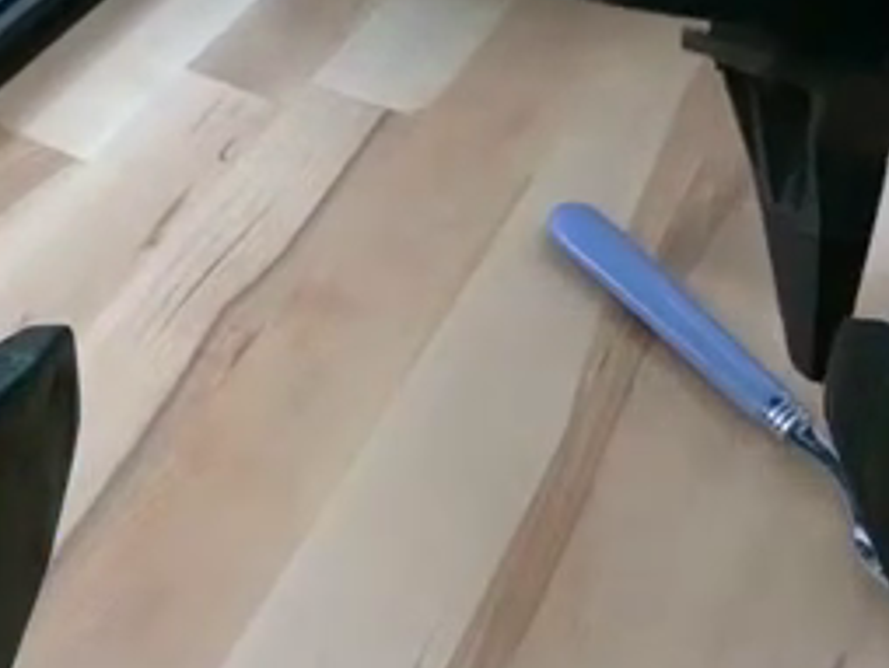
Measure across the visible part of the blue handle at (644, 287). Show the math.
True size ≈ 8.5 cm
Edge pixels: (558, 207), (781, 414)
Apparent size = √((781 - 558)² + (414 - 207)²) = 304 px
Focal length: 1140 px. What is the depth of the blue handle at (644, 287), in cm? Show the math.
Depth = focal length × true size / apparent size = 1140 × 8.5 / 304 = 31.9 cm
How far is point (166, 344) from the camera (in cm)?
31.8
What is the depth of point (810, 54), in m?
0.22
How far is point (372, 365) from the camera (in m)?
0.31
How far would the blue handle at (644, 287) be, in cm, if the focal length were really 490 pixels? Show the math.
Depth = focal length × true size / apparent size = 490 × 8.5 / 304 = 13.7 cm
